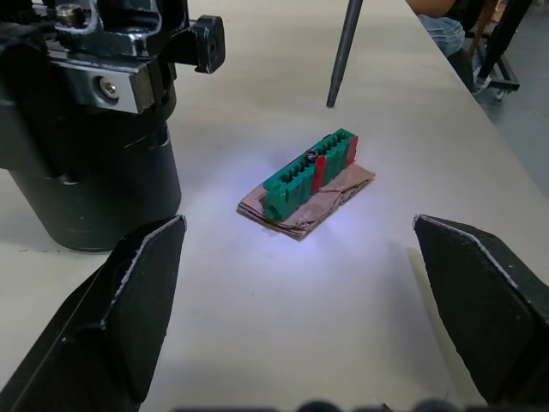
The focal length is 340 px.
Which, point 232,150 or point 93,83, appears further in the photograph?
point 232,150

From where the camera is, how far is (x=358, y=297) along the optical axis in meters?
0.103

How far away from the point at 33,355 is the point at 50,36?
6.7 centimetres

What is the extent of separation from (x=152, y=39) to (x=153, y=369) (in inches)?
2.89

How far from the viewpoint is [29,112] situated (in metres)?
0.070

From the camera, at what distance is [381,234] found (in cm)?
12.2

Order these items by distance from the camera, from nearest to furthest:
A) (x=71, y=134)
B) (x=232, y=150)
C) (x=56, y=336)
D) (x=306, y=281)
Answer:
(x=56, y=336) → (x=71, y=134) → (x=306, y=281) → (x=232, y=150)

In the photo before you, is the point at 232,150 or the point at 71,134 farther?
the point at 232,150

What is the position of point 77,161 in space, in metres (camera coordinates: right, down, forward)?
(-0.048, -0.010, 0.083)

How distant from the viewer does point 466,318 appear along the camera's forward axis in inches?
2.97

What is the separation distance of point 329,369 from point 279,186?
57mm

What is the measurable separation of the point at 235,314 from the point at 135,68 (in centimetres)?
6.7

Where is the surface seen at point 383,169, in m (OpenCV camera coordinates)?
(0.048, -0.014, 0.150)

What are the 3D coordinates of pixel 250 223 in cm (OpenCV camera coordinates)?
(-0.9, 0.8, 12.4)

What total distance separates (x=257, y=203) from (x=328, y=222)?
27mm

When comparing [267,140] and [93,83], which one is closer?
[93,83]

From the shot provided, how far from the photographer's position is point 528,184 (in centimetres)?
14.6

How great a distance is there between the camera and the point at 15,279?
101mm

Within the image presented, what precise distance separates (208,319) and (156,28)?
7.3 cm

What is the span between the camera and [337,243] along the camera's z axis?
4.67 inches

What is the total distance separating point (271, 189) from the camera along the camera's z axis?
0.115 meters

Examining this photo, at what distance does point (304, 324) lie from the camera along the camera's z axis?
96 millimetres

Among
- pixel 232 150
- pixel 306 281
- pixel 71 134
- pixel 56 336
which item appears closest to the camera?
pixel 56 336
